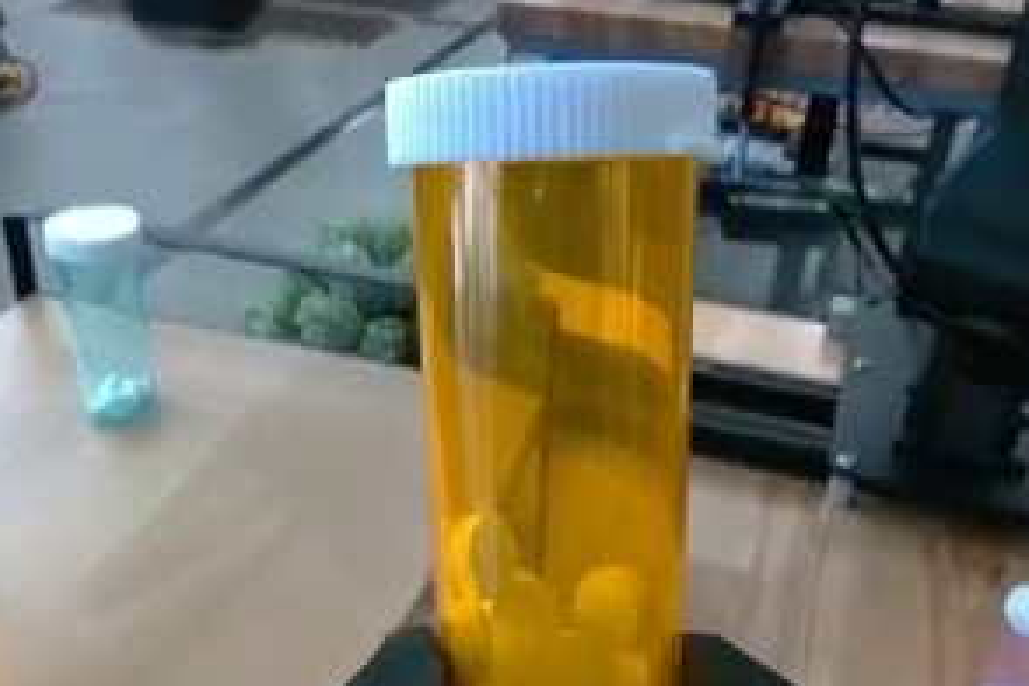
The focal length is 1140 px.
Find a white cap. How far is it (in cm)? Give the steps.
Pixel: (554, 113)
Edge pixels: (386, 120), (715, 103)
Size in pixels = √((715 − 386)² + (120 − 103)²) = 329 px
Physical size ≈ 2.6 cm
Distance = focal length × physical size ÷ size in pixels = 1140 × 2.6 ÷ 329 = 9.0 cm
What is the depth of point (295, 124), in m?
3.634
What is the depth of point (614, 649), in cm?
9.5
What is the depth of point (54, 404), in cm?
35.5
